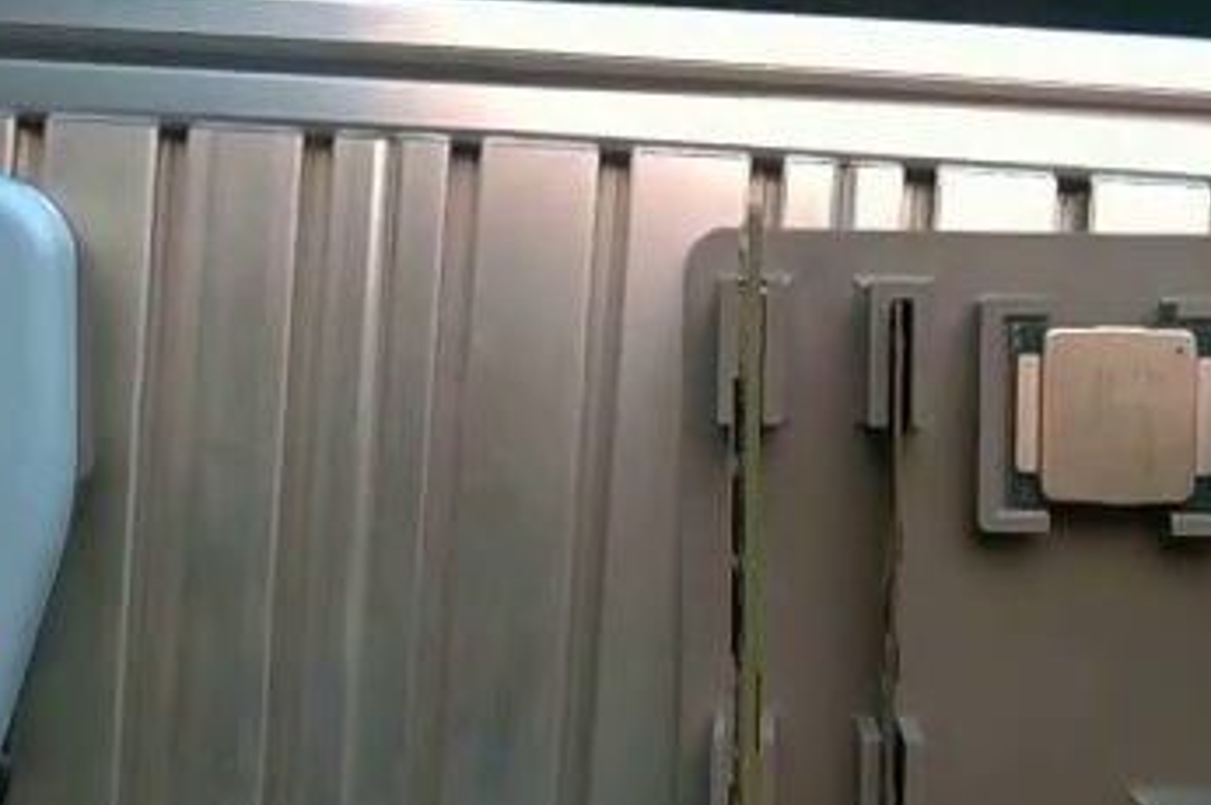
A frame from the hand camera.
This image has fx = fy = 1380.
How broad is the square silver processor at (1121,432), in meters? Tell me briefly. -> About 0.038m.
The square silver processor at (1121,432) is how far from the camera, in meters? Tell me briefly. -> The camera is 0.337m from the square silver processor at (1121,432).
